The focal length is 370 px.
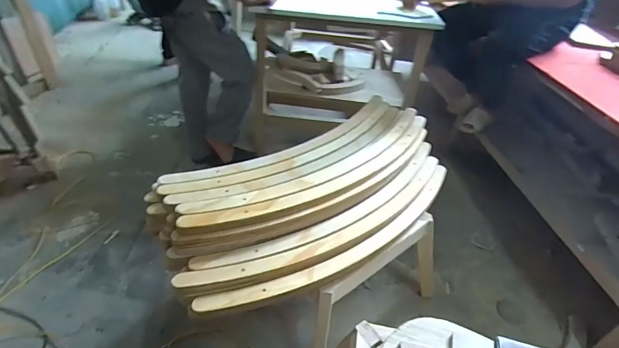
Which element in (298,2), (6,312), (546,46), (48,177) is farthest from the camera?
(298,2)

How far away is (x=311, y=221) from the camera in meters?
0.942

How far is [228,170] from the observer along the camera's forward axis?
3.435 ft

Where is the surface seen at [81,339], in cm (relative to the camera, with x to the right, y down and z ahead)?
(-67.5, 49.1, 108.3)

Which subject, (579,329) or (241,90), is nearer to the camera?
(579,329)

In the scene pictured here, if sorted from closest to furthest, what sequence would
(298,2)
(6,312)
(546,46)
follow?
(6,312) < (546,46) < (298,2)

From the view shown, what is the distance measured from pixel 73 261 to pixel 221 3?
1.144 meters

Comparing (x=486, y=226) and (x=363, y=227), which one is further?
(x=486, y=226)

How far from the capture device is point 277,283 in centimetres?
82.9

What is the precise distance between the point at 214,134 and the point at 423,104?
1.139 metres

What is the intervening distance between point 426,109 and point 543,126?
0.603m

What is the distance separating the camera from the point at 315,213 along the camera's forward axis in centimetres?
94.4

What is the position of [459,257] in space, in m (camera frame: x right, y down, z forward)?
(0.639, 0.356, 1.560)

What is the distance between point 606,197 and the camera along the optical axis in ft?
4.107

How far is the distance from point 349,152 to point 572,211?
817mm

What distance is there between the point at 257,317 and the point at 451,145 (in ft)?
4.769

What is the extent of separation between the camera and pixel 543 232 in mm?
1500

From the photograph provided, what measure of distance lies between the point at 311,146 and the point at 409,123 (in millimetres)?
356

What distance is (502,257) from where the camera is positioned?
1.529 m

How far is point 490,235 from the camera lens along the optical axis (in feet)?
5.132

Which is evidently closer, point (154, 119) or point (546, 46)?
point (546, 46)

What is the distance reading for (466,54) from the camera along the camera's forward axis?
5.779 ft

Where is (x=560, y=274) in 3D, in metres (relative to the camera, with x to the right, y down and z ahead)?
(0.968, 0.386, 1.408)
